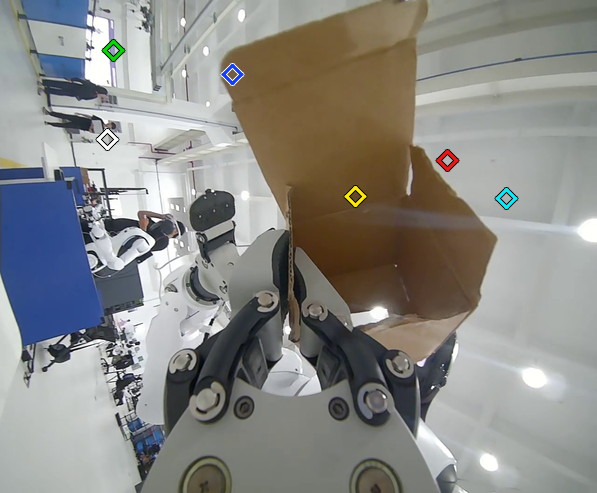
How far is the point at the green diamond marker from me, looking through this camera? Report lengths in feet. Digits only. 14.0
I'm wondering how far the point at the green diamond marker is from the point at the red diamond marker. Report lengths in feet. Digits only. 23.4
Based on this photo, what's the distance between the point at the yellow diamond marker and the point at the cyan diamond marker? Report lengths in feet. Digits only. 15.9
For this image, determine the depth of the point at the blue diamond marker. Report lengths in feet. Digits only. 0.3
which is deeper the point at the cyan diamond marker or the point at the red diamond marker point at the red diamond marker
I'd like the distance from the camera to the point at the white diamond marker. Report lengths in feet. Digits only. 18.6
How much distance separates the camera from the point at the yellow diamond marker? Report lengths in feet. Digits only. 0.5
